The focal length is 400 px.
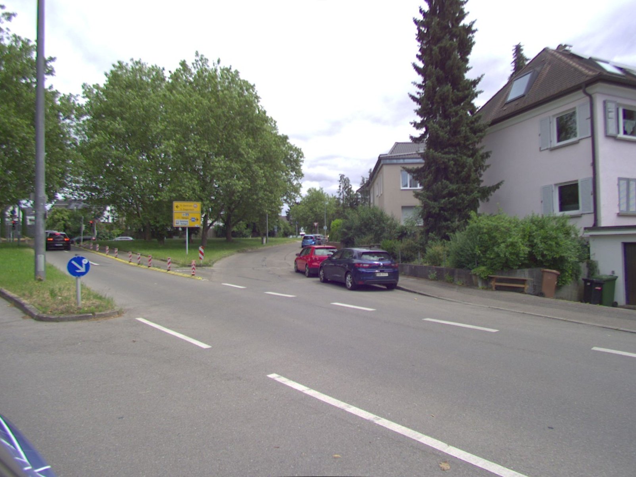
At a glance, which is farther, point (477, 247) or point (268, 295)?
point (477, 247)

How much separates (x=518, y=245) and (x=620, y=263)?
4052mm

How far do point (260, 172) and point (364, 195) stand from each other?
14.5 meters

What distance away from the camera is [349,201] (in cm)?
4818

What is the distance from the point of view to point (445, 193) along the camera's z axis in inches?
688

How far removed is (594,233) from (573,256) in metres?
2.01

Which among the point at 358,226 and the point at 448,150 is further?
the point at 358,226

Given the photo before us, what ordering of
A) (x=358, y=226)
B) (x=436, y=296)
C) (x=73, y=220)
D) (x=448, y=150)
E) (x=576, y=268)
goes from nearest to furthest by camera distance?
(x=436, y=296) < (x=576, y=268) < (x=448, y=150) < (x=358, y=226) < (x=73, y=220)

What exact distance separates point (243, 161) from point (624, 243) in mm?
30539

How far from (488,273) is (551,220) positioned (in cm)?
289

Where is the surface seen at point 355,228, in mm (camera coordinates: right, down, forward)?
(2228, -559, 23259)

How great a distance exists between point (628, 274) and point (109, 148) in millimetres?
38772

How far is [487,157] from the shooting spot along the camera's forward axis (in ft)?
60.4

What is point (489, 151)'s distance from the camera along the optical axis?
1840 centimetres

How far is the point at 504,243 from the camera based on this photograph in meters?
13.1

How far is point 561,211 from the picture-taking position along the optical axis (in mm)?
16154

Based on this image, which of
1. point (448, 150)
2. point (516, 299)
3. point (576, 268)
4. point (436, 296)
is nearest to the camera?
point (516, 299)

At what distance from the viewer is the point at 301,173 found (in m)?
59.7

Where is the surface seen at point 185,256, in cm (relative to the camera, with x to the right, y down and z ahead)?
(-985, 134, 2957)

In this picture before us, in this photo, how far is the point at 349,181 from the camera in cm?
4786

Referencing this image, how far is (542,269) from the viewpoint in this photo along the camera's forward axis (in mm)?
12922

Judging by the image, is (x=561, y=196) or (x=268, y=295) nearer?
(x=268, y=295)

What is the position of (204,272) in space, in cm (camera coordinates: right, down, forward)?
(-617, 177, 2164)
